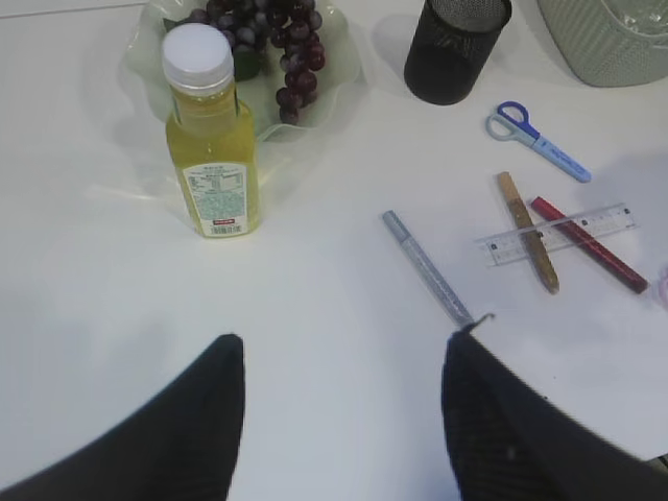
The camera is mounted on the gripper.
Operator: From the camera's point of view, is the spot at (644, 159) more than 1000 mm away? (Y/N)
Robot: N
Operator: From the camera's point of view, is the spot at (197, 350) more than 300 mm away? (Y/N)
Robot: Y
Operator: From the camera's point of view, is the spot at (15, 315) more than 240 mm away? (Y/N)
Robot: Y
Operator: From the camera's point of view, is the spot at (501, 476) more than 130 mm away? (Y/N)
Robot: N
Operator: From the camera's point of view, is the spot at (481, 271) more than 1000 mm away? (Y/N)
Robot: N
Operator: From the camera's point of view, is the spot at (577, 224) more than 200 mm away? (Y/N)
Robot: Y
